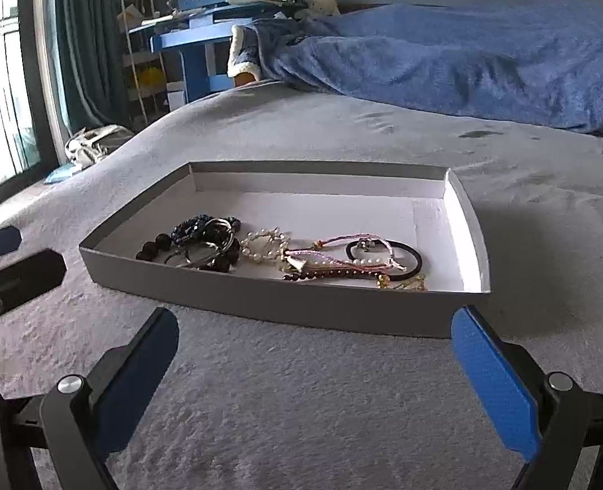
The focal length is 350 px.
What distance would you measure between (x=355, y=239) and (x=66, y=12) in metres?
2.034

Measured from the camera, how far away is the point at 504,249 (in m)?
0.262

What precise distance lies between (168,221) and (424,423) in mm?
298

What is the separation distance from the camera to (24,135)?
58.71 inches

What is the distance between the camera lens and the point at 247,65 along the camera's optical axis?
0.960 meters

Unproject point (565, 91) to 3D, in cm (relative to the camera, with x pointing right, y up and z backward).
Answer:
(68.2, 38.1, -63.9)

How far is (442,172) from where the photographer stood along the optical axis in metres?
0.320

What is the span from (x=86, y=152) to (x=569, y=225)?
1.737 m

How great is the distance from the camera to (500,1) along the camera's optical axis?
3.719 ft

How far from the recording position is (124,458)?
132 millimetres

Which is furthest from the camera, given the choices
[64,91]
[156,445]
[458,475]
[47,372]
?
[64,91]

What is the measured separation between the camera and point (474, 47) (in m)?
0.789

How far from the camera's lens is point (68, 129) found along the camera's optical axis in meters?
1.566

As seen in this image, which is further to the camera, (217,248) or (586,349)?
(217,248)

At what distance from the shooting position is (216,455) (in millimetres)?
139

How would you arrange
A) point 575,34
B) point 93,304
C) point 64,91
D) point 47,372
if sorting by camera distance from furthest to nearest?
point 64,91 > point 575,34 > point 93,304 > point 47,372

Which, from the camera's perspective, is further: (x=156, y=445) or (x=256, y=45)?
(x=256, y=45)

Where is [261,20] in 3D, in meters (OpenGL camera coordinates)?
(-0.143, 0.760, -1.004)

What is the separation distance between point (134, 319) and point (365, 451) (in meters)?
0.172

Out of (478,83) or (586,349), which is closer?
(586,349)

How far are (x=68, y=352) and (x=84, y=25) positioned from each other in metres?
2.034

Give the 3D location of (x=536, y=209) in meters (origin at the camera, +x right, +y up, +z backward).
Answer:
(0.256, 0.033, -0.316)

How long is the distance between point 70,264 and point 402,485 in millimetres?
319
